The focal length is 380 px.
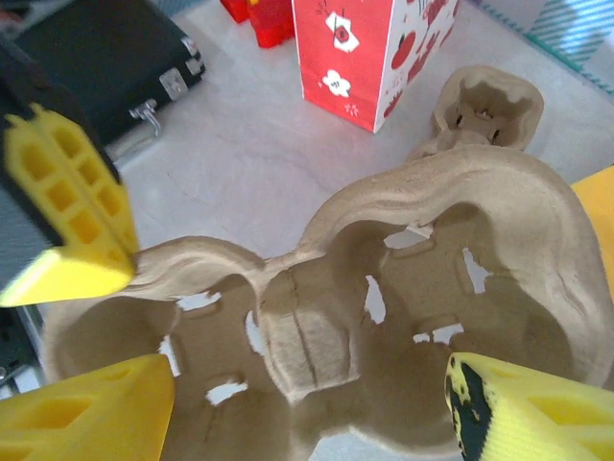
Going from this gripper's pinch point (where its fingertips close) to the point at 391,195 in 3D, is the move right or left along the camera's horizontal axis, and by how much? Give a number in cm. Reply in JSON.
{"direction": "right", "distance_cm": 3.0}

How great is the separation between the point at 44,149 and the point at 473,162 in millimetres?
137

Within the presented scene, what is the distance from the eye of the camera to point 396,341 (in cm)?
16.9

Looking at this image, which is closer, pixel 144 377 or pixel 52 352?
pixel 144 377

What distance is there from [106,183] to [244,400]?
0.372 feet

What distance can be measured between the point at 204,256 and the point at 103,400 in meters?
0.076

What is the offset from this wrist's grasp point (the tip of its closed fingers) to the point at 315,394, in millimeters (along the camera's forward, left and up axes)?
(52, -3, -27)

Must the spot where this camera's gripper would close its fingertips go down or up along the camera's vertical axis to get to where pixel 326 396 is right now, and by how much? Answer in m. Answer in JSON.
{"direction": "down", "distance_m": 0.028}

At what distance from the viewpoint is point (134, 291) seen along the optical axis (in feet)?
0.484

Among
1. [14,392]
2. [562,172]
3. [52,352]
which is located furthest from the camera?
[562,172]

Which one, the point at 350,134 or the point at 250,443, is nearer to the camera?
the point at 250,443

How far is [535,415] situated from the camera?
0.062 metres

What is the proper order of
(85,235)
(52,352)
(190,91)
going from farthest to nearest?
1. (190,91)
2. (52,352)
3. (85,235)

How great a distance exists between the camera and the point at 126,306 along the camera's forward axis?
0.545 ft

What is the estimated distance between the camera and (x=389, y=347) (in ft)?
0.547

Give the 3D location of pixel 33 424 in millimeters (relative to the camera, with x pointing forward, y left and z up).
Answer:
(66, 48, -34)

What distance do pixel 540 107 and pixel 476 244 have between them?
0.326 meters

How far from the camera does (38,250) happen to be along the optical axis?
107 mm

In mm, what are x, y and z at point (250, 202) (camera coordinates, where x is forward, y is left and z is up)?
(460, 63, 36)

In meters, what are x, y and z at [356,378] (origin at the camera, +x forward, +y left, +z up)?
(0.144, -0.021, -0.056)

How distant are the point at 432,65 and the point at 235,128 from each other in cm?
28.0

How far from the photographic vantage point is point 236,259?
138 mm

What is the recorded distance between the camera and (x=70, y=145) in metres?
0.130

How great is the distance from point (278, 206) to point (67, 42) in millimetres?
359

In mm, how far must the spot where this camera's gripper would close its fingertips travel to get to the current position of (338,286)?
52

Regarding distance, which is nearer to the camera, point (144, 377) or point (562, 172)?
point (144, 377)

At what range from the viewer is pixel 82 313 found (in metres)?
0.149
